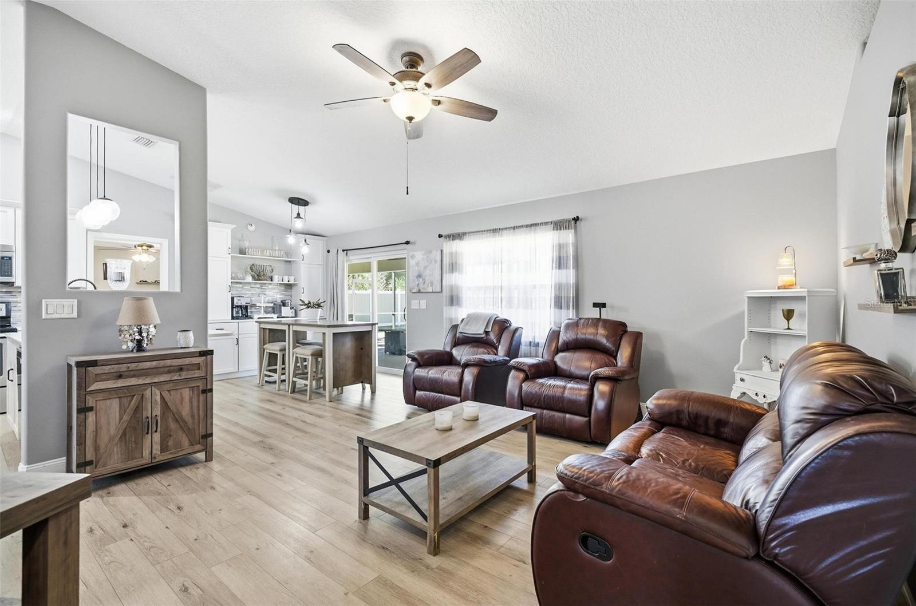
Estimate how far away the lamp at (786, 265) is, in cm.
344.0
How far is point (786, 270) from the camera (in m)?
3.373
